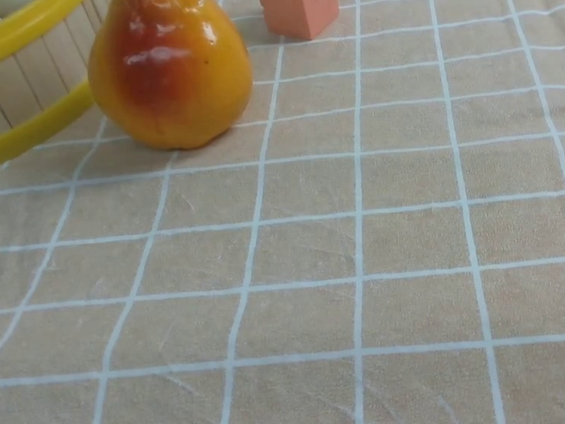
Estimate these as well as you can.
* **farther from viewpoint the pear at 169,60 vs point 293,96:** point 293,96
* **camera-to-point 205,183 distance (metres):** 0.353
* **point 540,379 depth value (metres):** 0.235
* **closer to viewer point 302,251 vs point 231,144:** point 302,251
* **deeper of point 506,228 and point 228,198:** point 228,198
